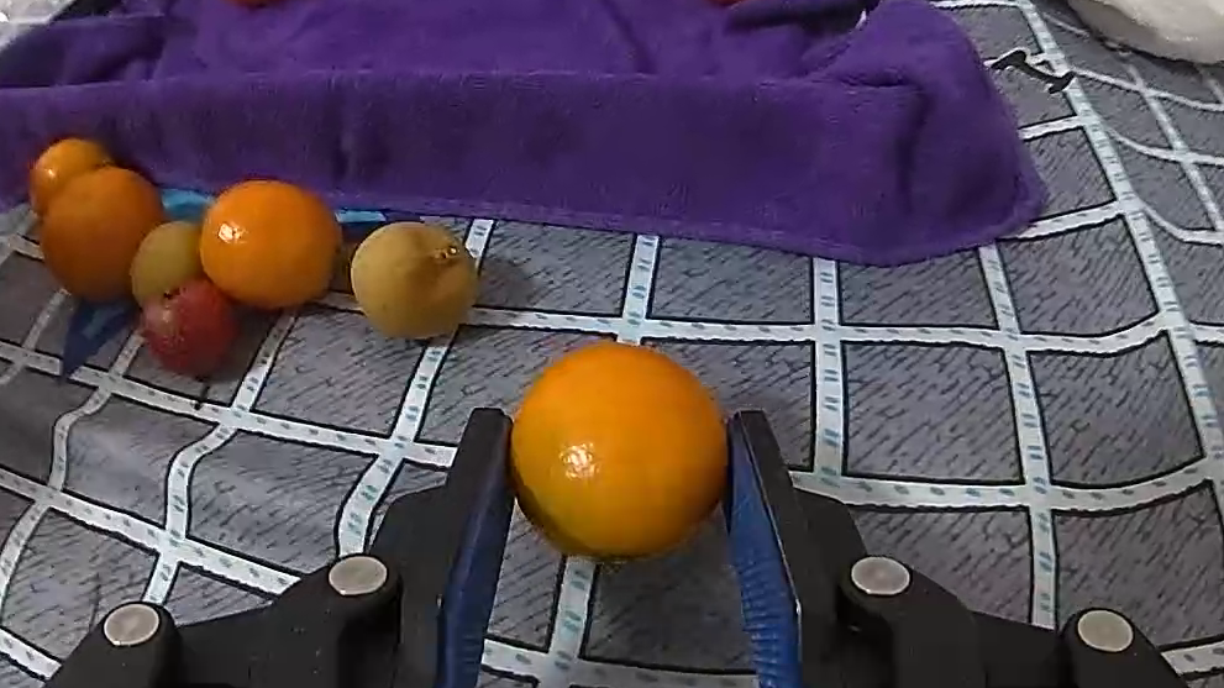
(1) Going by the picture, should the small pale yellow fruit near (414, 282) be shifted right or left to make it less off-centre?
Solution: right
(2) Quick one: tapping the small pale yellow fruit near (414, 282) to move it farther from the glossy orange fruit near (619, 437). right or left side, as seen in the image?
Solution: right
(3) A sideways reach starts at the small red fruit near (187, 332) and ends at the glossy orange fruit near (619, 437). Which image direction is that, left or right?
Solution: right
(4) Scanning the photo from top to bottom, which of the glossy orange fruit near (619, 437) or the small pale yellow fruit near (414, 282) would you reach last?
Solution: the glossy orange fruit
